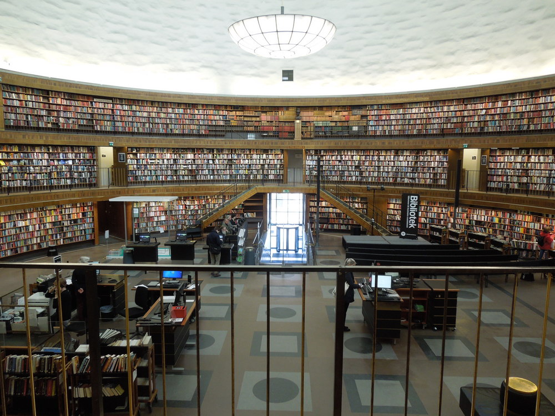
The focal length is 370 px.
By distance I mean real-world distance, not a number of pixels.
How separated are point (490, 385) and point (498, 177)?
34.7 feet

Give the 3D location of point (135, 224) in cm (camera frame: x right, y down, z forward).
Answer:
(-551, 63, 1432)

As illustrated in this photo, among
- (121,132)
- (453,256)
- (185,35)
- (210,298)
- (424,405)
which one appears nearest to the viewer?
(424,405)

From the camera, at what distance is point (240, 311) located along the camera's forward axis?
23.7 ft

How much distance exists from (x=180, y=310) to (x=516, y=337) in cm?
557

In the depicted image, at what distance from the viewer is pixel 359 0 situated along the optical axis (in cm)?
1039

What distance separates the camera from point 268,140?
16.4 metres

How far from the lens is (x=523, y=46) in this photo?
1180 centimetres

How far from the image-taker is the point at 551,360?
17.9ft

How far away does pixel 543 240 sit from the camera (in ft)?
32.0

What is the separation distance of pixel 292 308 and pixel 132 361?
3.81m

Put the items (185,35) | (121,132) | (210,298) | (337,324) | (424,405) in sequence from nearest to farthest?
(337,324) → (424,405) → (210,298) → (185,35) → (121,132)

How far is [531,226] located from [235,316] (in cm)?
1011

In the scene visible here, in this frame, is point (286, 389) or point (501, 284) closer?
point (286, 389)

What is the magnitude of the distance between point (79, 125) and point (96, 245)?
4600 millimetres

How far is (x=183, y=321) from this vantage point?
5375 millimetres

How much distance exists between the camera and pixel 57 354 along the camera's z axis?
400 centimetres

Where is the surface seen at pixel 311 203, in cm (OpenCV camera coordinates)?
(157, -19, 1727)

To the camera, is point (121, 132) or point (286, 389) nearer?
point (286, 389)

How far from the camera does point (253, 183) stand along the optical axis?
1662 centimetres

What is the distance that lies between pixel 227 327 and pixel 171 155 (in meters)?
11.0

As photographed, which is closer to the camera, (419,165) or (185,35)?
(185,35)

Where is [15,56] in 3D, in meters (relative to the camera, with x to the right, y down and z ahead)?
(-8.75, -5.07, 12.34)
